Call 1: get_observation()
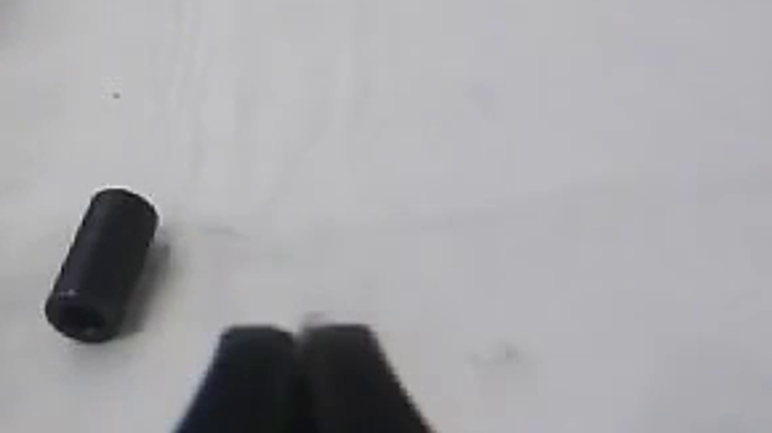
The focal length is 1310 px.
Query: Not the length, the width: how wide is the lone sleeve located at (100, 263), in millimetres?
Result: 20 mm.
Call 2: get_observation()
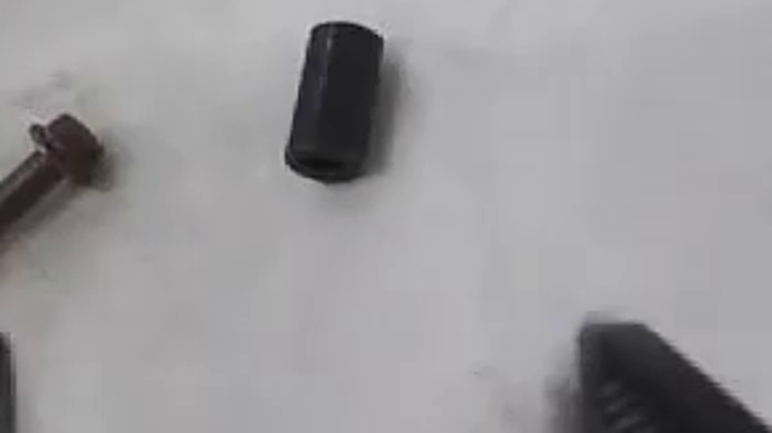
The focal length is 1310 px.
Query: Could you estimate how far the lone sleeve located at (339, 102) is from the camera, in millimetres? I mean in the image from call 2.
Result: 286 mm.
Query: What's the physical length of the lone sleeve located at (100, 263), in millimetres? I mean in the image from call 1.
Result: 38 mm.
